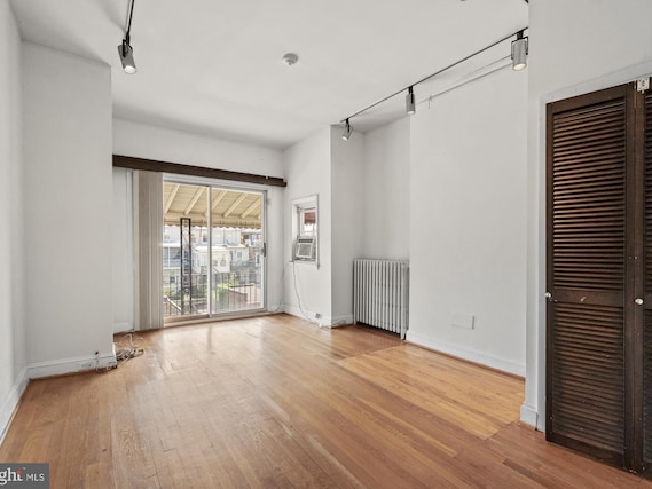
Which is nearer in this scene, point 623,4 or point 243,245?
point 623,4

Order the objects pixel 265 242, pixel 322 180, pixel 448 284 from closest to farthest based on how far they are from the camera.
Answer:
pixel 448 284 < pixel 322 180 < pixel 265 242

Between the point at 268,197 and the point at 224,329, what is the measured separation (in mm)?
2346

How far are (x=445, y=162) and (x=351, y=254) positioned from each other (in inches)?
78.2

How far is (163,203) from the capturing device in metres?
4.94

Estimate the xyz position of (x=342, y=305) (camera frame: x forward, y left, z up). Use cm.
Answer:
(495, -24, -90)

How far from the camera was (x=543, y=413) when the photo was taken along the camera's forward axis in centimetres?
206

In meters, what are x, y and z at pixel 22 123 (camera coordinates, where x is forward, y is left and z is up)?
(2.89, 2.54, 1.02)

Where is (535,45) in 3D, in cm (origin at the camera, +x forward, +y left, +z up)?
(210, -135, 128)

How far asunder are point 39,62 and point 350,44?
106 inches

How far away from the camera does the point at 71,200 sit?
3.10m

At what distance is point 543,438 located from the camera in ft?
6.60

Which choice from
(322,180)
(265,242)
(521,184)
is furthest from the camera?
(265,242)

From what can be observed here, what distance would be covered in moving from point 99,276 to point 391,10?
11.1 ft

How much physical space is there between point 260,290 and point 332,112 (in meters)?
3.21

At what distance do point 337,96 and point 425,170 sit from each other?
1.33m

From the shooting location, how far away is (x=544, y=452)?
73.9 inches

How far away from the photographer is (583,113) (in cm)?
188

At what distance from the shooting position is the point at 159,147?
4915 mm

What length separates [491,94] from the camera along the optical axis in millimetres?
3181

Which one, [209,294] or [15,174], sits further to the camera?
[209,294]

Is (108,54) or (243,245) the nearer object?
(108,54)

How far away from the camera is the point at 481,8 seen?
92.9 inches
